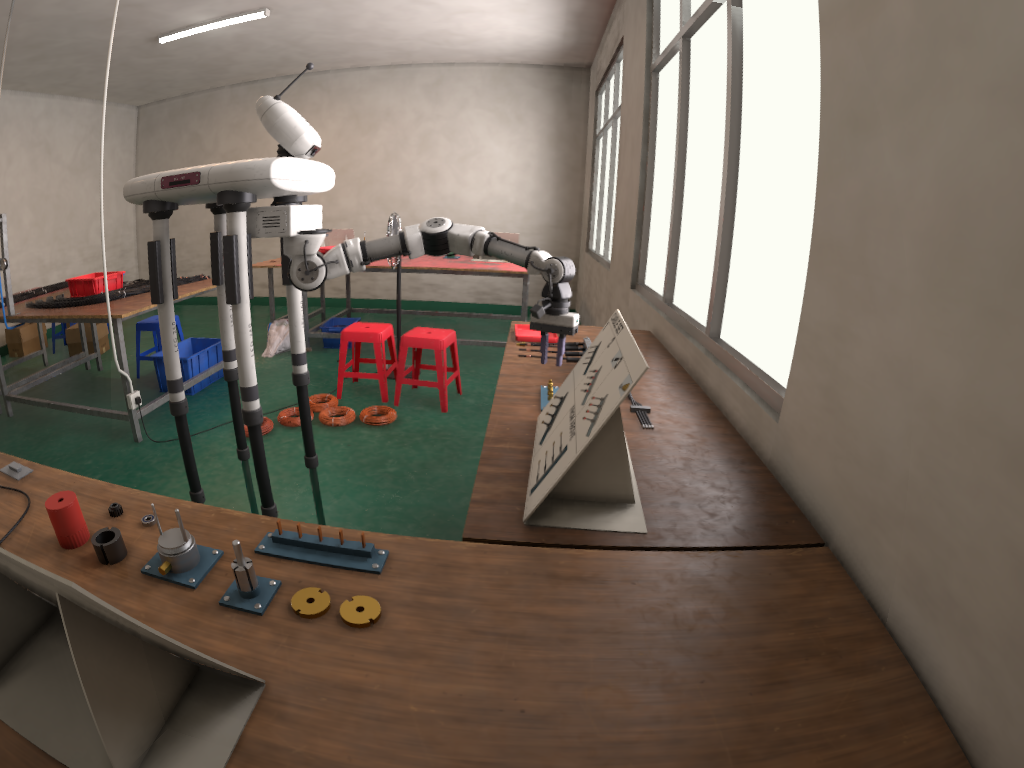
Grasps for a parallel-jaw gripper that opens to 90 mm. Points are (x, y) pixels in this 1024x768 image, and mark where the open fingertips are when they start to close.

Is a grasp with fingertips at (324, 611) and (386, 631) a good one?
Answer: No

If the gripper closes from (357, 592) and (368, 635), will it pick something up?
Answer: Yes

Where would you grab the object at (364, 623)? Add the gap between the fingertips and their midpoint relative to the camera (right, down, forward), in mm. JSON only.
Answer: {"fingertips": [[350, 590], [374, 638]], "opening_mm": 90, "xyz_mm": [-180, 274, 550]}

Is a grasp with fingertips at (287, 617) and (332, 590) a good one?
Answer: Yes

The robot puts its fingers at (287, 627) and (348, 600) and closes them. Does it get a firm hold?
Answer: No

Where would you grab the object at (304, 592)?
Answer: [[283, 609], [338, 598]]

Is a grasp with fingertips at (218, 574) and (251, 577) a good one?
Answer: No

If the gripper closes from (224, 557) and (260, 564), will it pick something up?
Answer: Yes

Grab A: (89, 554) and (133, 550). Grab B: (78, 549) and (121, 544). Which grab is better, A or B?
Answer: A

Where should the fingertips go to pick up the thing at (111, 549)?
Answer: [[92, 559], [131, 544]]

